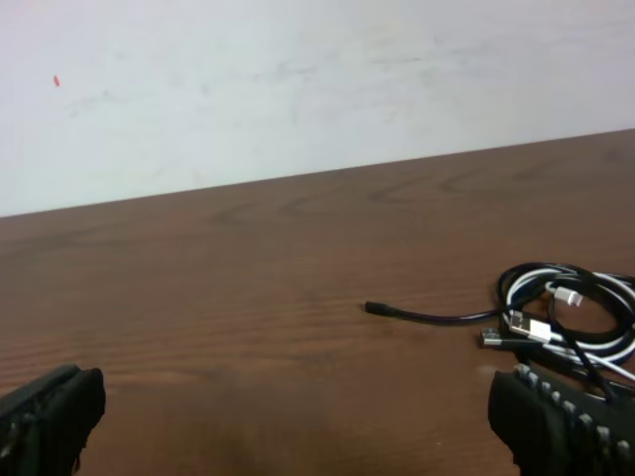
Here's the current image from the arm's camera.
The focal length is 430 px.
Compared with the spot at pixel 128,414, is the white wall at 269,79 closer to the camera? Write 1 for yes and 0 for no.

0

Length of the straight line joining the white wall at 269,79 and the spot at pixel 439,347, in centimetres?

Close to 39.6cm.

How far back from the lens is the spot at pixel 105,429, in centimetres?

Somewhere near 28.0cm.

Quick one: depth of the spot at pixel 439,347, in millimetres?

Depth: 324mm.

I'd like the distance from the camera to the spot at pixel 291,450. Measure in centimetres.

I'd estimate 26.1cm.

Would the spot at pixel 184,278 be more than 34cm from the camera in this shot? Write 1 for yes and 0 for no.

1

